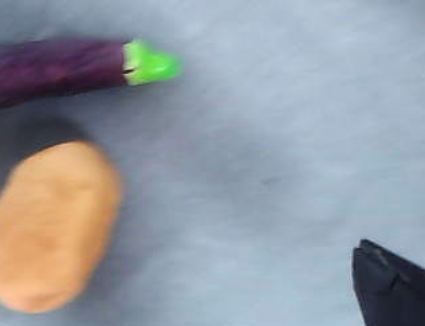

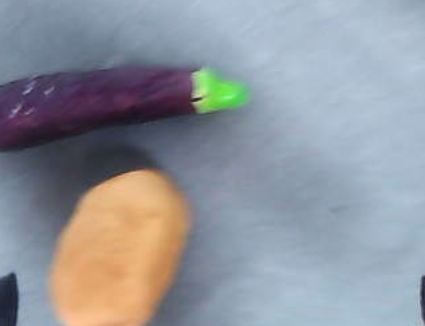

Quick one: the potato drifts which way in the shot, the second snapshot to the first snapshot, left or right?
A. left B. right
A.

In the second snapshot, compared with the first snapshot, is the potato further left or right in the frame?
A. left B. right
B.

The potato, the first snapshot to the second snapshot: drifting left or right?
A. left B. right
B.

